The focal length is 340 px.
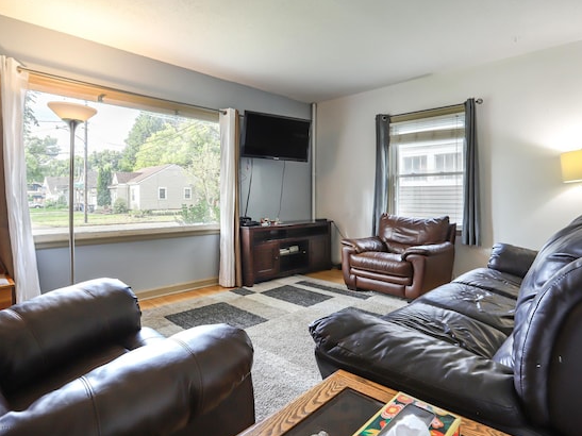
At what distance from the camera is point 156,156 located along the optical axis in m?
3.83

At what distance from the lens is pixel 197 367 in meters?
0.92

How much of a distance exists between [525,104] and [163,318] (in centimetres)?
418

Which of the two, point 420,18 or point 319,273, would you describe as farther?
point 319,273

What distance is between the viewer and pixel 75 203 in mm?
3284

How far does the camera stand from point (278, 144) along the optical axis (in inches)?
179

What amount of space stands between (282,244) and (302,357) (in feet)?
7.80

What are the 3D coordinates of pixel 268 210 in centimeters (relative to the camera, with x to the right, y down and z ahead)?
(-32, -12, 493)

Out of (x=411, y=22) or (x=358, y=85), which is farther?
(x=358, y=85)

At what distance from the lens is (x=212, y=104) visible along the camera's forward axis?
4.16 metres

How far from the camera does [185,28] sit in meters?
2.96

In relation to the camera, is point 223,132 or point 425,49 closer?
point 425,49

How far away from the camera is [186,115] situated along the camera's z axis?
3.96 meters

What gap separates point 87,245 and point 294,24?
9.02 feet

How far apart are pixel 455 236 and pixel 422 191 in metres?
0.72

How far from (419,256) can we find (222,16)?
278 cm

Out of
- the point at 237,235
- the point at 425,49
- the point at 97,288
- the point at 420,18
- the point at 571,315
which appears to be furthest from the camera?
the point at 237,235

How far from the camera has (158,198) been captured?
12.6 ft

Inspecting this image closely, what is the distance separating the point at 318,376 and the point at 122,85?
325 cm

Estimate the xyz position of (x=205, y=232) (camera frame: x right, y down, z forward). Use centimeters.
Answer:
(-103, 17, 416)

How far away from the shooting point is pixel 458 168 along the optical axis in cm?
414

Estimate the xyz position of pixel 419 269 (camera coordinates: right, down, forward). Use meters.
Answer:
(1.26, 0.50, 3.38)

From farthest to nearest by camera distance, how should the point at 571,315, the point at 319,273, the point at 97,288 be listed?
the point at 319,273 > the point at 97,288 > the point at 571,315
